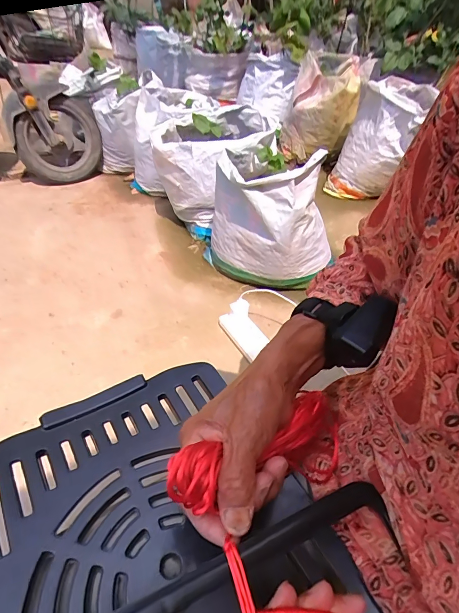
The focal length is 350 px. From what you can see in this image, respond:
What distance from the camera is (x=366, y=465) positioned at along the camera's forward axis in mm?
267

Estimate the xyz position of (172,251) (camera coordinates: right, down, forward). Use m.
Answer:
(-0.224, -0.214, 1.379)

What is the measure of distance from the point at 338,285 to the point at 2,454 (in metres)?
0.335

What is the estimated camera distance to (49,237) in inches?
58.26

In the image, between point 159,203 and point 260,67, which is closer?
point 159,203

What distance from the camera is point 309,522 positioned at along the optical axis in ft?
0.778

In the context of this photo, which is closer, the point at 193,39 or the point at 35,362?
the point at 35,362

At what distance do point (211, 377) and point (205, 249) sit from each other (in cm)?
106.9

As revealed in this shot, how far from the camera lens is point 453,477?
0.203 metres

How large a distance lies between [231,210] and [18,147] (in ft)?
4.643

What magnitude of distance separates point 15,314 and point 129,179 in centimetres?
105.5

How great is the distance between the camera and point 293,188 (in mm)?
922

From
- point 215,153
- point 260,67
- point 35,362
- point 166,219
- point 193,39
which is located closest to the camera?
point 35,362

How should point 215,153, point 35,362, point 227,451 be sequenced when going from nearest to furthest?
point 227,451 < point 35,362 < point 215,153

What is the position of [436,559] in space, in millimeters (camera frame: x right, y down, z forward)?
(127, 155, 216)

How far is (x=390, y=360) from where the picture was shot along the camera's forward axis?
0.236m

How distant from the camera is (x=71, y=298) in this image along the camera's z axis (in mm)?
1162

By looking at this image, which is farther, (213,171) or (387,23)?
(387,23)

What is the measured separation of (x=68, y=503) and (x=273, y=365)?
7.69 inches

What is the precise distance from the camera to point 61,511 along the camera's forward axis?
0.892ft

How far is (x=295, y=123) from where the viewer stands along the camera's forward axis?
192.0cm

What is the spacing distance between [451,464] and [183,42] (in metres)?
2.691

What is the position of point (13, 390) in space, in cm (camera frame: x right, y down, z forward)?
(-53.0, 20.5, 86.4)
